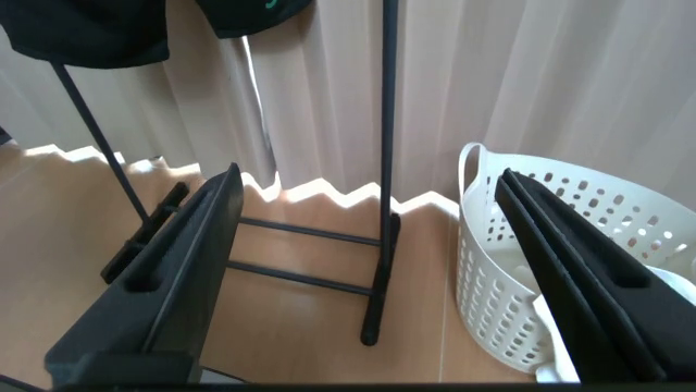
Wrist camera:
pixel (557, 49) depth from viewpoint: 0.739 meters
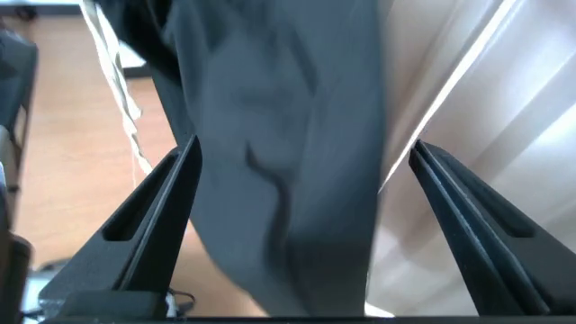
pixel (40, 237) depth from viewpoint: 1.141 meters
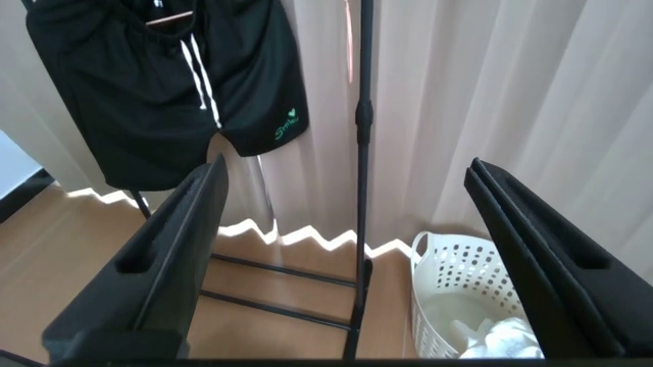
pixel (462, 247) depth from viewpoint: 1.041 meters
